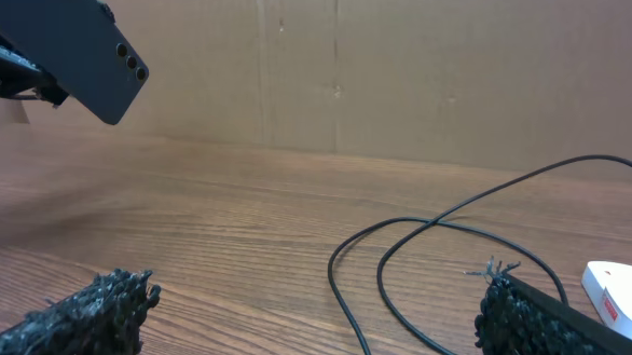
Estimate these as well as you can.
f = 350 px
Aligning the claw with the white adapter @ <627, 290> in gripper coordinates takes 26.7 centimeters right and 15.6 centimeters down.
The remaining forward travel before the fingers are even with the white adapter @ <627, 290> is 15.8 centimeters.
